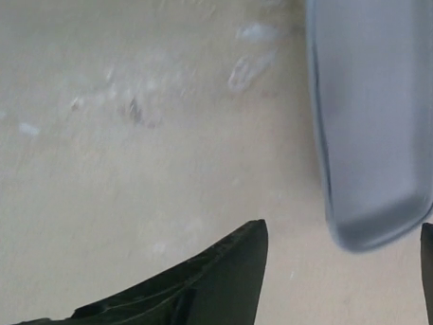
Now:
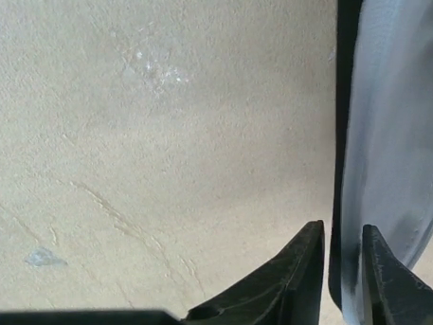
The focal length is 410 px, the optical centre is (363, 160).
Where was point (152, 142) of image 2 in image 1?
out of view
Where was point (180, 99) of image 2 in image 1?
hidden
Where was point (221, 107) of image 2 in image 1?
hidden
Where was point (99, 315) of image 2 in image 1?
on the gripper
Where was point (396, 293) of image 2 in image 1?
on the gripper
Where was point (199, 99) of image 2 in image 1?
hidden
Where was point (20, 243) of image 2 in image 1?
out of view
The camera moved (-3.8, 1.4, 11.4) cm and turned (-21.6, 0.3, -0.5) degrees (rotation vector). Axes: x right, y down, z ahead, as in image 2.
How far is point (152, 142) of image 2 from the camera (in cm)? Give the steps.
In image 1: out of view, so can't triangulate
Depth by eye ~ 17.8 cm
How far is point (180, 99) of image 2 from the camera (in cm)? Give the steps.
In image 1: hidden, so can't triangulate
Depth by eye ~ 16.6 cm
